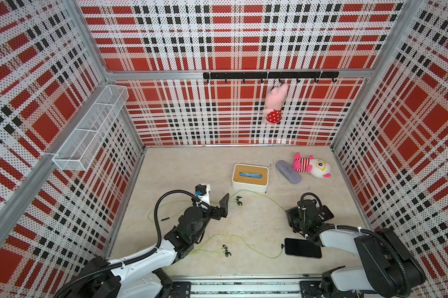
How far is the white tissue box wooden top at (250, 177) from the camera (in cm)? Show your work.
Physical size ≈ 18.7 cm
Edges: (231, 174), (268, 180)
Size in the image = √((268 - 231)² + (180 - 174)²) = 37 px
Focal length ≈ 200 px
Distance = focal length × physical size / size in the image = 200 × 18.7 / 37 = 101.1 cm
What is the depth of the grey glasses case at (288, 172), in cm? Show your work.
Physical size ≈ 17.4 cm
Edges: (277, 160), (300, 183)
Size in the image = √((300 - 277)² + (183 - 160)²) = 33 px
Distance = focal length × physical size / size in the image = 200 × 17.4 / 33 = 105.5 cm
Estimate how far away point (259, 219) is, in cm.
93.7
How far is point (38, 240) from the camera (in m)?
0.602
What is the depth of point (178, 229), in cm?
64.4
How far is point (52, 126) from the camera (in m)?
0.665
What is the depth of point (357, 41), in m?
0.827
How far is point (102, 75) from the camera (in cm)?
89.3
